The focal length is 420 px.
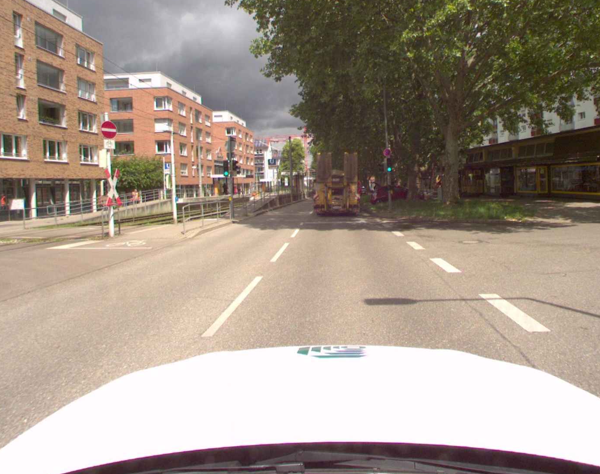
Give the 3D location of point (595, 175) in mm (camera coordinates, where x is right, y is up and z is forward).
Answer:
(16473, 3325, 22237)

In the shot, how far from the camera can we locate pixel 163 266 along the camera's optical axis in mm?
8956

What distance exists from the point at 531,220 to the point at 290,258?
11450 mm

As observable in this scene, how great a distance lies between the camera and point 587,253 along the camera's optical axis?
27.7ft

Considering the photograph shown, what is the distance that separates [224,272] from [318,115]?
21.6 m

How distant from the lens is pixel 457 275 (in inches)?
278

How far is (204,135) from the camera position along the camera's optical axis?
219 ft

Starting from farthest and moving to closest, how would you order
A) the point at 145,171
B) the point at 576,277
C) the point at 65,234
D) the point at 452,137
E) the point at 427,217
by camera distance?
1. the point at 145,171
2. the point at 452,137
3. the point at 427,217
4. the point at 65,234
5. the point at 576,277

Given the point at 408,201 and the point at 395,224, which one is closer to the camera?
the point at 395,224

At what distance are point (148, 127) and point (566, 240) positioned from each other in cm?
5226

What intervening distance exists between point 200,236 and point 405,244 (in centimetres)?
683

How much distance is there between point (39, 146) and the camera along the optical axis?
31138mm

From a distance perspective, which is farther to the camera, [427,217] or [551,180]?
[551,180]

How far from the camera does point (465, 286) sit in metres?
6.33

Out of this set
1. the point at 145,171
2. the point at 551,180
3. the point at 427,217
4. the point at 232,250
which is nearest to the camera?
the point at 232,250

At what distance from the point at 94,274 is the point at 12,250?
5.37 m

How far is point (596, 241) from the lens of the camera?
10028 millimetres

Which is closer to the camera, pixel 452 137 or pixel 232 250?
pixel 232 250

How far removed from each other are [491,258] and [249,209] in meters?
20.5

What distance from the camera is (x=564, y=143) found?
24.1 m

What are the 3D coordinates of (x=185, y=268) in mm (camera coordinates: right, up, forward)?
(-2224, -571, 8583)

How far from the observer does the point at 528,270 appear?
23.6 feet

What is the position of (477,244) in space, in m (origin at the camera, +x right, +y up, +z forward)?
(4.57, -0.16, 10.66)
